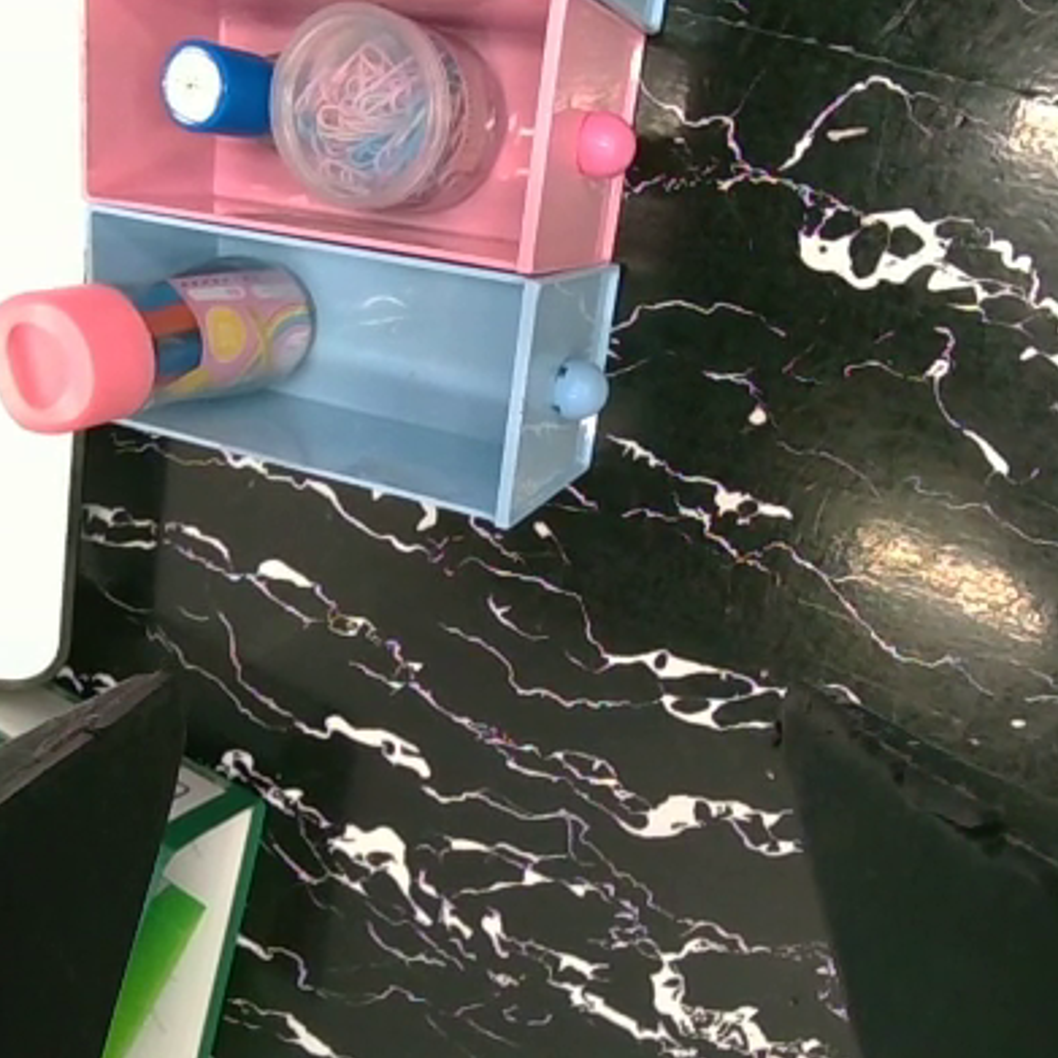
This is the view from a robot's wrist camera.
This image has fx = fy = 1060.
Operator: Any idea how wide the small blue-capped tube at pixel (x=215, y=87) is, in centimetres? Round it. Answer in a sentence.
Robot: In reality, the small blue-capped tube at pixel (x=215, y=87) is 3cm wide.
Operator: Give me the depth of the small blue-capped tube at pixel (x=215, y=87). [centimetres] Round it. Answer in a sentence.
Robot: The distance from the camera to the small blue-capped tube at pixel (x=215, y=87) comes out to 33cm.
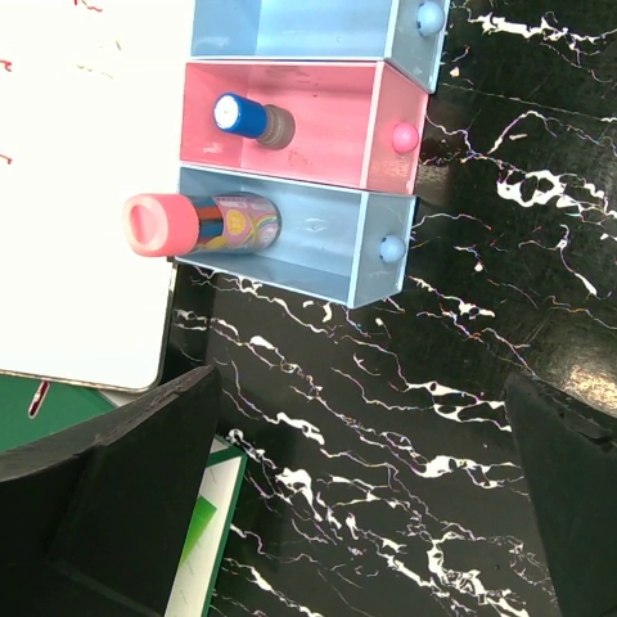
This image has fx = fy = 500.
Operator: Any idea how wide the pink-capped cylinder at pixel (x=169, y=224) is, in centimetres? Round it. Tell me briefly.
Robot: In reality, the pink-capped cylinder at pixel (x=169, y=224) is 4cm wide.
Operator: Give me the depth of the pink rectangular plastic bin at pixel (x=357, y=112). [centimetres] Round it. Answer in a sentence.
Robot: The distance from the camera to the pink rectangular plastic bin at pixel (x=357, y=112) comes out to 38cm.
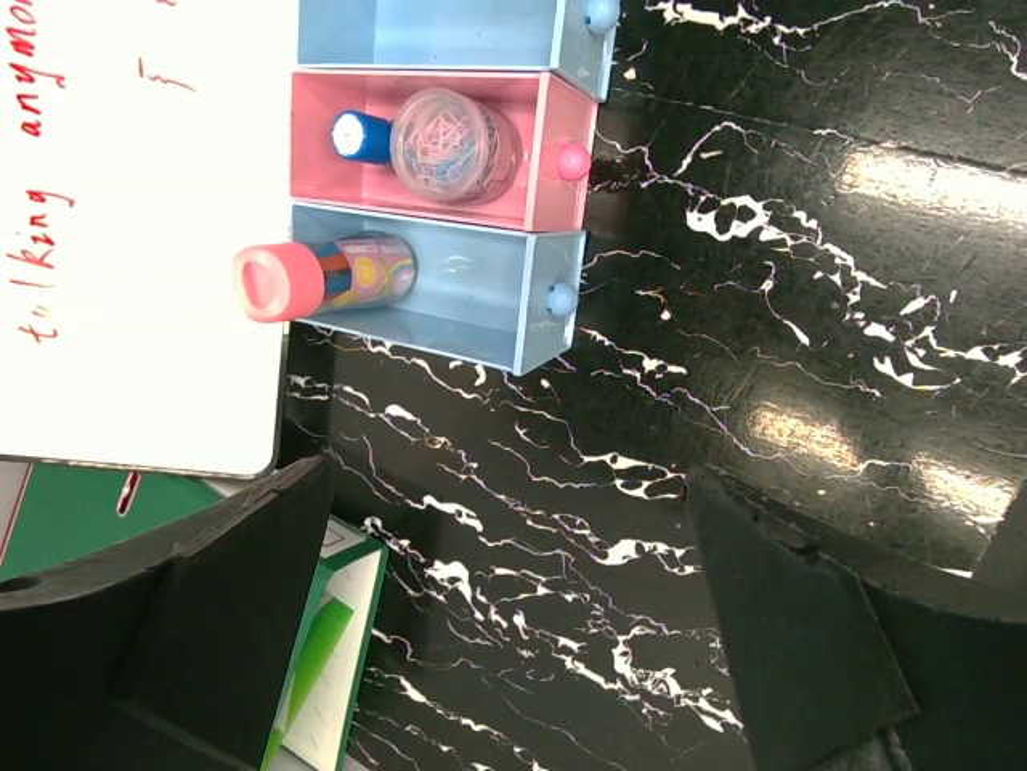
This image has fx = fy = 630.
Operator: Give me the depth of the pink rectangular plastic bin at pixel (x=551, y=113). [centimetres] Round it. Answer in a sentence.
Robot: The distance from the camera to the pink rectangular plastic bin at pixel (x=551, y=113) comes out to 31cm.
